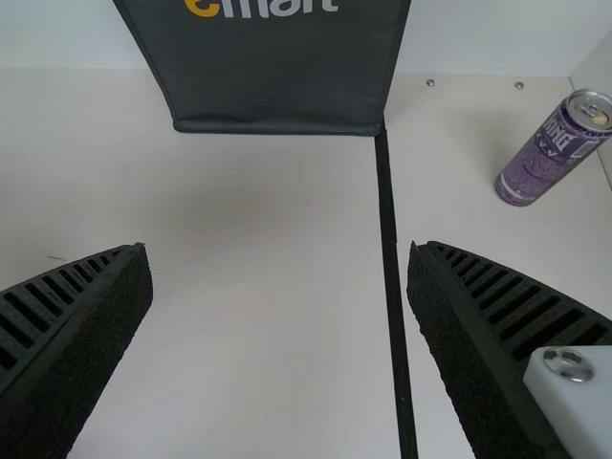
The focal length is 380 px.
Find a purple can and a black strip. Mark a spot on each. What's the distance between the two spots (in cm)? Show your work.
Purple can: at (579, 124), depth ~ 36.2 cm
Black strip: at (404, 391), depth ~ 39.7 cm
Offset in the image plane ~ 31.8 cm
Depth offset = 39.7 - 36.2 = 3.5 cm
Straight-line distance = sqrt(offset in the image plane**2 + depth offset**2) = sqrt(31.8**2 + 3.5**2) = 32.0 cm
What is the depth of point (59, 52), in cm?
56.6
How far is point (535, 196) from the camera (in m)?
0.467
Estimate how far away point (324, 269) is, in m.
0.454
